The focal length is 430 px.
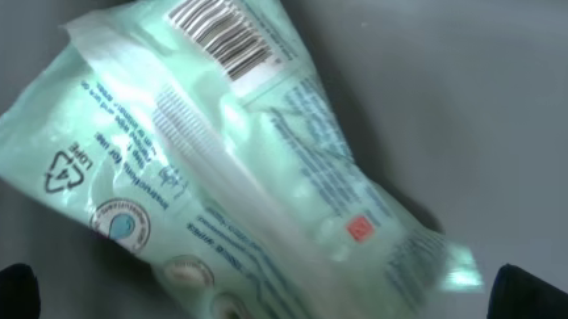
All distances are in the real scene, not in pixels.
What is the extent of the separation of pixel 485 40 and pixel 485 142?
36 mm

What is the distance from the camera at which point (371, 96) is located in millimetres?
142

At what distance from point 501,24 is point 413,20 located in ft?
0.109

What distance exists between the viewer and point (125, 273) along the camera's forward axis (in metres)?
0.129

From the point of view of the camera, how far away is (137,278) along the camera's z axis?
0.425 ft

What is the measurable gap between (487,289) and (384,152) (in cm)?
6.0

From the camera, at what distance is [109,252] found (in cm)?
12.7

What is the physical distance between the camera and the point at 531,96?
0.511 ft

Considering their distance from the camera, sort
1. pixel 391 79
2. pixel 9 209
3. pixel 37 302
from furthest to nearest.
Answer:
pixel 391 79
pixel 9 209
pixel 37 302

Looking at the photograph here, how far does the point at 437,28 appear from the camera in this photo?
0.147 meters

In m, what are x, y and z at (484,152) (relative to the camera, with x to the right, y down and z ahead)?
(0.069, -0.002, 0.152)

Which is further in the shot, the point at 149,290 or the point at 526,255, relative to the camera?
the point at 526,255

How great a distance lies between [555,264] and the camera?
6.27 inches

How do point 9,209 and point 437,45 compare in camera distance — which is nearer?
point 9,209

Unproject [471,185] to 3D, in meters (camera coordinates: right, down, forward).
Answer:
(0.064, 0.009, 0.151)

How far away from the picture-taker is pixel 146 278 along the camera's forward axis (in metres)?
0.130

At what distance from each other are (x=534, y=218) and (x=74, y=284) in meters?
0.155

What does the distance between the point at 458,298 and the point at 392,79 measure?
0.078m

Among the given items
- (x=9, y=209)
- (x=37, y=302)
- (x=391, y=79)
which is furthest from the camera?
(x=391, y=79)

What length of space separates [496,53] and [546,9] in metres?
0.025

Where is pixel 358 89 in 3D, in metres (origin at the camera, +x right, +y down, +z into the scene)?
(0.024, -0.023, 0.140)

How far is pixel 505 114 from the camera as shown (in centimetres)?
15.4

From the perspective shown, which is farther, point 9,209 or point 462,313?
point 462,313
